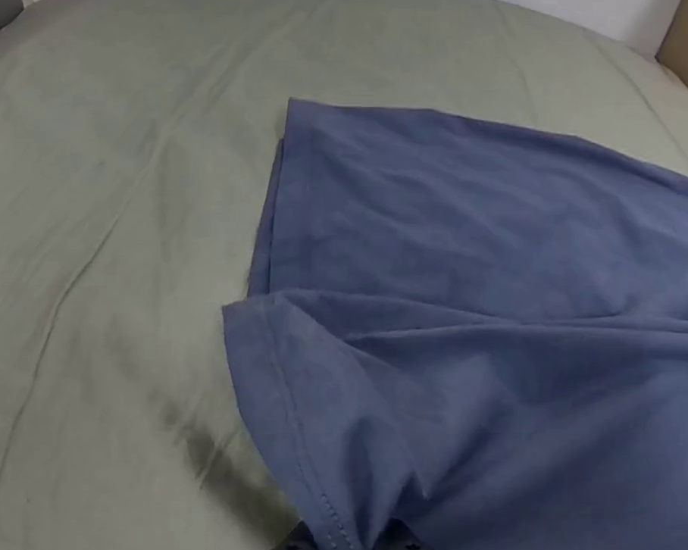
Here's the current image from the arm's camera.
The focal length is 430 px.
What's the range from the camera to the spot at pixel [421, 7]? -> 0.592 metres.
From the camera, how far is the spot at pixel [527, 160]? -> 0.292 metres.
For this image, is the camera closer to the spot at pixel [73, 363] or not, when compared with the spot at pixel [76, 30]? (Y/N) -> Y.
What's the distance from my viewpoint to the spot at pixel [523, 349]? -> 0.173 metres.
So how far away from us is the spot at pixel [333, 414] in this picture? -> 0.128 metres.
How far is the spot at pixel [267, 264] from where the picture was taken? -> 0.205 metres.
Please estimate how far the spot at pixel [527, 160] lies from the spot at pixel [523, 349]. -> 0.175 metres.
